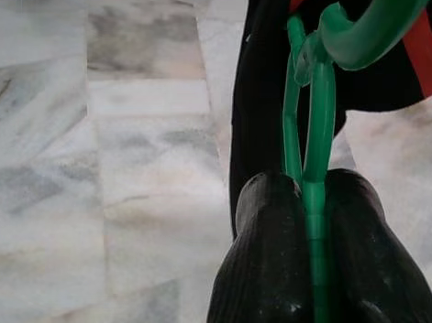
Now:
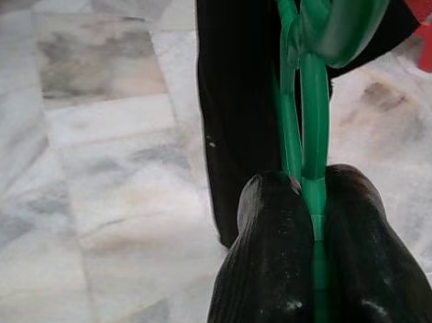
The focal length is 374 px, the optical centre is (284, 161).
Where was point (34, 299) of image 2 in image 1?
[54, 259]
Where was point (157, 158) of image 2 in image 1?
[187, 142]
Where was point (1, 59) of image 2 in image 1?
[53, 26]
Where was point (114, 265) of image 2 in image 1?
[132, 239]
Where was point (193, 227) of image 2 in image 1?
[212, 213]
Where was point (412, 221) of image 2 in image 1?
[430, 242]
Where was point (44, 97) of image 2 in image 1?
[88, 67]
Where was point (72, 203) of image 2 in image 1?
[101, 173]
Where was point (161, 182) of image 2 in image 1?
[188, 165]
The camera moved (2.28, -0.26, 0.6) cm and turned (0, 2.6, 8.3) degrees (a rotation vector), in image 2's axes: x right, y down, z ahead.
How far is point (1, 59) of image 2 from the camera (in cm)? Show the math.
Match in image 1: (53, 26)
Lens distortion: small
Corrected for the turn = (53, 26) rotated by (0, -2.6, -8.3) degrees = (11, 59)
Parallax in x = 11 - 1 = 10 px
Pixels from centre = 11 - 284 = -273 px
Depth = (focal length * move right - pixels from centre * move ahead) / parallax = (374 * 2.28 - (-273) * 0.6) / 10 = (852.72 - (-163.8)) / 10 = 1016.52 / 10 = 101.7 cm
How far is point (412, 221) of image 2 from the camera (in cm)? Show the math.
Match in image 1: (430, 242)
Lens distortion: small
Corrected for the turn = (430, 242) rotated by (0, -2.6, -8.3) degrees = (421, 220)
Parallax in x = 421 - 412 = 9 px, too small to triangulate
Estimated depth ~ 86.9 cm
